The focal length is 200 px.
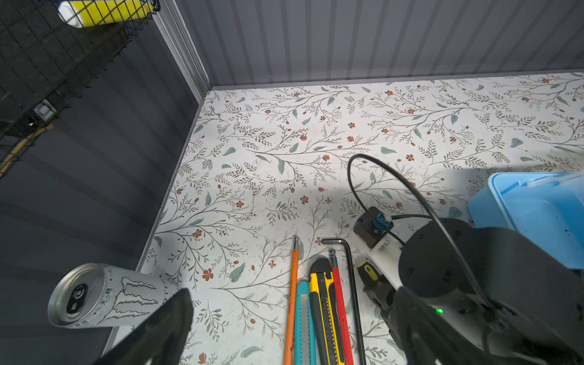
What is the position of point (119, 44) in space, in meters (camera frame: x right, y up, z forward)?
(-0.172, 0.129, 0.205)

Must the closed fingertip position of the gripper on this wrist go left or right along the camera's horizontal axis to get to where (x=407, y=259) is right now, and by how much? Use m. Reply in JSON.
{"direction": "right", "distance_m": 0.088}

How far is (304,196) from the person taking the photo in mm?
402

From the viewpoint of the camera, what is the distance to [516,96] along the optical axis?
483mm

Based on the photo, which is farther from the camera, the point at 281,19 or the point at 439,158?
the point at 281,19

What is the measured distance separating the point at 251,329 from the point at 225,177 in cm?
26.6

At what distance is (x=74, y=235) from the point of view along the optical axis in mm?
301

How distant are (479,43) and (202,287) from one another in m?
0.794

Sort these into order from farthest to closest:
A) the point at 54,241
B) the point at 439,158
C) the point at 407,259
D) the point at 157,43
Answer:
1. the point at 157,43
2. the point at 439,158
3. the point at 54,241
4. the point at 407,259

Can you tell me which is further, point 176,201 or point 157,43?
point 157,43

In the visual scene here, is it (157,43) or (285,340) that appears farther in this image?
(157,43)

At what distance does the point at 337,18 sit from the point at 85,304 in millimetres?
629

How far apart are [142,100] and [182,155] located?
0.127m

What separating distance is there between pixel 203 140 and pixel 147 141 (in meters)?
0.112

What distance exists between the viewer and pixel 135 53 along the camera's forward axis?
16.14 inches

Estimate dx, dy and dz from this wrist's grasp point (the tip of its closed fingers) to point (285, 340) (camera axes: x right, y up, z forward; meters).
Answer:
(-0.010, -0.160, 0.200)

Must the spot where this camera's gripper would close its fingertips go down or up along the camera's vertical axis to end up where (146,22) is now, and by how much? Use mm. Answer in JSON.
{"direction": "up", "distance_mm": 224}

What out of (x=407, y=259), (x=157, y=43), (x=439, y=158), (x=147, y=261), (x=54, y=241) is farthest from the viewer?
(x=157, y=43)

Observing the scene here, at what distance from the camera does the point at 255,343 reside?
0.968 ft

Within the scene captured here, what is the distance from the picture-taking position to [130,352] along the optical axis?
62 mm

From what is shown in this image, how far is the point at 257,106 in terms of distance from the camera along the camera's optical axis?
1.784 feet

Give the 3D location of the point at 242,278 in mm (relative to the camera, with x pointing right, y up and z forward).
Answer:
(-82, -147, 339)

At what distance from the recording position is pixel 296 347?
280 millimetres

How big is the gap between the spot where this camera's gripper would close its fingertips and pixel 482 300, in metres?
0.101

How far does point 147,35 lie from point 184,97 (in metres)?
0.146

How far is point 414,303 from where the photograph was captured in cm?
8.1

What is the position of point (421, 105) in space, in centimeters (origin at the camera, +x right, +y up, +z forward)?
(31.3, 17.5, 49.7)
